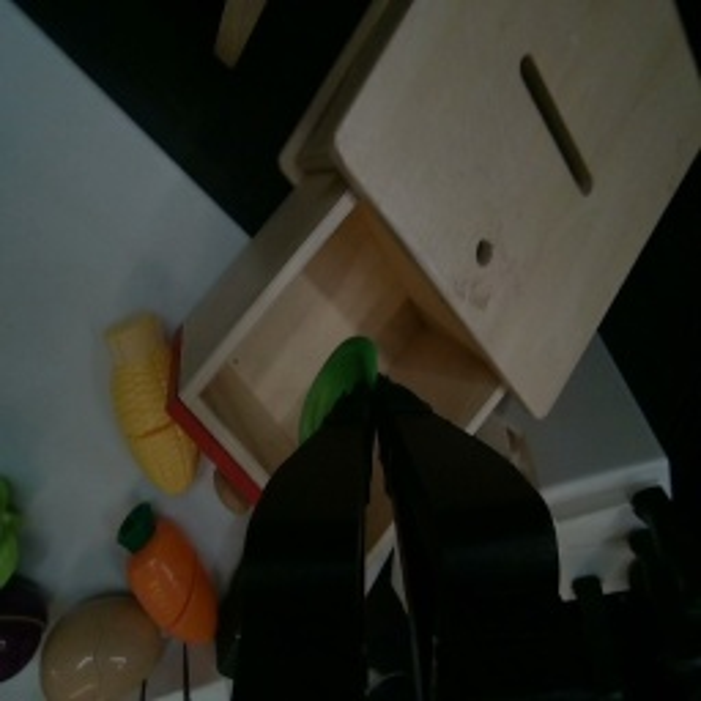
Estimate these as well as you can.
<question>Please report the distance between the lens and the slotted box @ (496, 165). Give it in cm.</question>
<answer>Estimated at 19.0 cm.</answer>
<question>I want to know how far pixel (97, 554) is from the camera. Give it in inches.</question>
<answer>10.0 in.</answer>
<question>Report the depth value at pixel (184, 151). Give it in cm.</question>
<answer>Around 23.5 cm.</answer>
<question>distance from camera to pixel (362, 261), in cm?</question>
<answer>Its depth is about 28.1 cm.</answer>
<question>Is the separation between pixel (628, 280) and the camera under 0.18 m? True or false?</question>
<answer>false</answer>
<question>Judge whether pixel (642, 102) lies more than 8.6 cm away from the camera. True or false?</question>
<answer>true</answer>
